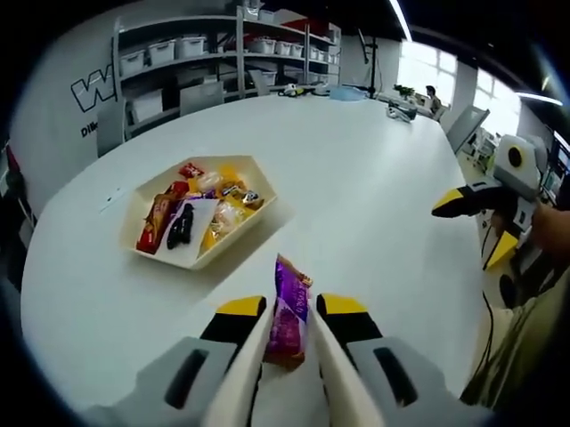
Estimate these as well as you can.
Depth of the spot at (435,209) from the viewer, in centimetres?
That's 16.3 cm.
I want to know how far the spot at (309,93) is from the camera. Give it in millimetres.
About 1169 mm from the camera.
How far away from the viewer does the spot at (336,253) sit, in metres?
Close to 0.186 m.
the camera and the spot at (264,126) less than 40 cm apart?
Nope.
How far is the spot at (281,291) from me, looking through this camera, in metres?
It's 0.127 m away.
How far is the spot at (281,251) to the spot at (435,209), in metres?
Around 0.177 m, point to point.
